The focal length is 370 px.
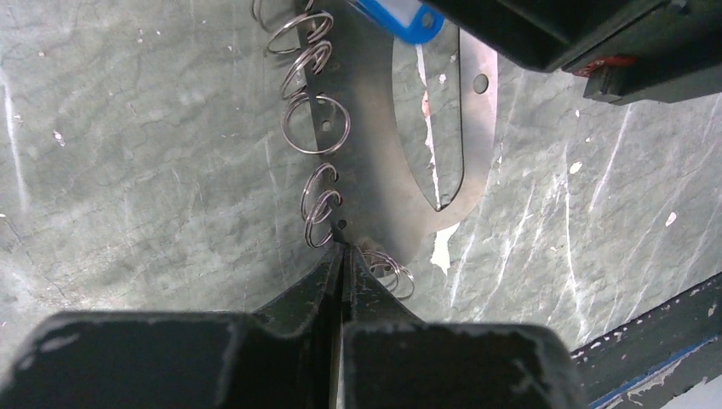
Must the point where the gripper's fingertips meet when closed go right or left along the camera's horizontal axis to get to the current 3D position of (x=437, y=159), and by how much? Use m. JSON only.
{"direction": "right", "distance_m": 0.040}

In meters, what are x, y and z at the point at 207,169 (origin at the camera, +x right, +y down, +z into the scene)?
(-0.053, -0.013, 0.127)

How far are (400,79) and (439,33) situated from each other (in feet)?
0.077

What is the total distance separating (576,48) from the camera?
8.4cm

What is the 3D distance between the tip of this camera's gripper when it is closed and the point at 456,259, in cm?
6.4

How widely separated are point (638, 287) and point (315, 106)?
10.07 inches

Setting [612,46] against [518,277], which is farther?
[518,277]

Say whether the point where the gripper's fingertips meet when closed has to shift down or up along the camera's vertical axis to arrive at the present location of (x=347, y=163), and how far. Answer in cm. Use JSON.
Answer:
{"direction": "up", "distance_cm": 3.5}

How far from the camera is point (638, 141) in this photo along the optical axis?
204 millimetres

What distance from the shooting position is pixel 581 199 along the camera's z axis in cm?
20.2

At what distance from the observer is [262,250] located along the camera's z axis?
0.143 metres

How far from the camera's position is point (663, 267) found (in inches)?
10.01

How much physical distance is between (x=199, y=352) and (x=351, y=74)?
0.393ft

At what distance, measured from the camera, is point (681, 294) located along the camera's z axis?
0.277m

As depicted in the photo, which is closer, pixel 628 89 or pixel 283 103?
pixel 628 89

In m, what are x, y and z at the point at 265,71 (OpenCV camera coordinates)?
(-0.032, -0.046, 0.124)

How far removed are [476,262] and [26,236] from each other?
0.592 feet

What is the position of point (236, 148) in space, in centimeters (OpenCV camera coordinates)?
(-4.3, -2.0, 12.8)

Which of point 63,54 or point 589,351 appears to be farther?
point 589,351

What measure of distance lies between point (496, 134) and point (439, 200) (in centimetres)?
4.0

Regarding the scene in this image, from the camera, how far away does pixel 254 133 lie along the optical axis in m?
0.129

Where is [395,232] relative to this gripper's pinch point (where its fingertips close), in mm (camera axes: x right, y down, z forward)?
(22, -6, 14)

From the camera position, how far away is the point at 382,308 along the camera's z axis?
0.083 m

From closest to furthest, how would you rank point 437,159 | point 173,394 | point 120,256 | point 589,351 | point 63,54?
point 173,394 → point 63,54 → point 120,256 → point 437,159 → point 589,351

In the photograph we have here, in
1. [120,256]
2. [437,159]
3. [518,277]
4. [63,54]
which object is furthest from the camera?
[518,277]

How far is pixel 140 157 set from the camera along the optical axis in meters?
0.118
